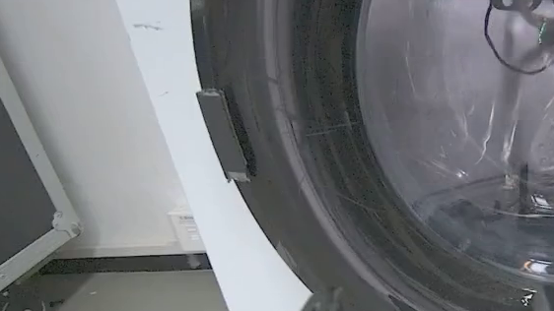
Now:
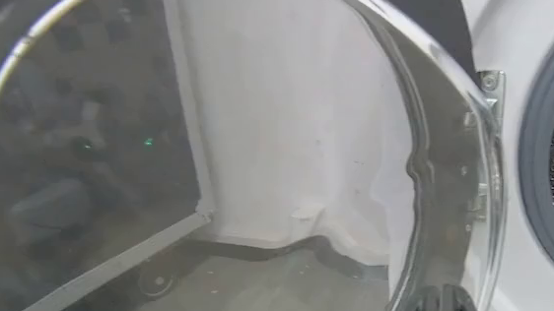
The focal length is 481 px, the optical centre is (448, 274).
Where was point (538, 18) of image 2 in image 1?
out of view
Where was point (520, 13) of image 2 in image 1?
out of view
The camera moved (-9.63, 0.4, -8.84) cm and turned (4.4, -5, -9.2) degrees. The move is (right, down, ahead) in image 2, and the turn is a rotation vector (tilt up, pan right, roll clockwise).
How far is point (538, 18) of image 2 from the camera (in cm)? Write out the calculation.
Same point in image 1: out of view, so can't triangulate
Estimated depth: about 39.0 cm
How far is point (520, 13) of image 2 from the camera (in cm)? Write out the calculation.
Same point in image 1: out of view, so can't triangulate
Estimated depth: about 39.1 cm
